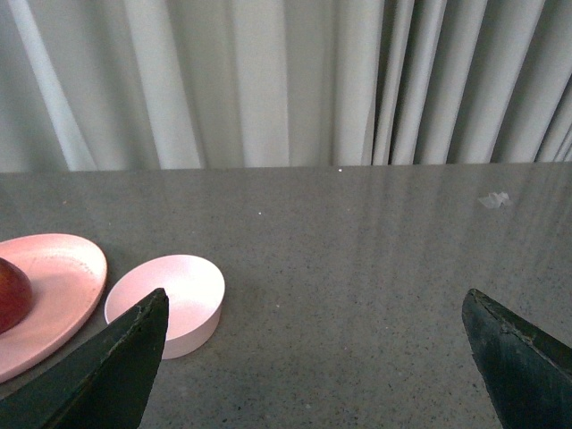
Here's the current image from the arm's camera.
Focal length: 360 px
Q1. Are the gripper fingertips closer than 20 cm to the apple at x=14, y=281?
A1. no

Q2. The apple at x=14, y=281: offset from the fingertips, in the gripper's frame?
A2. left: 29.8 cm, down: 17.7 cm, forward: 21.5 cm

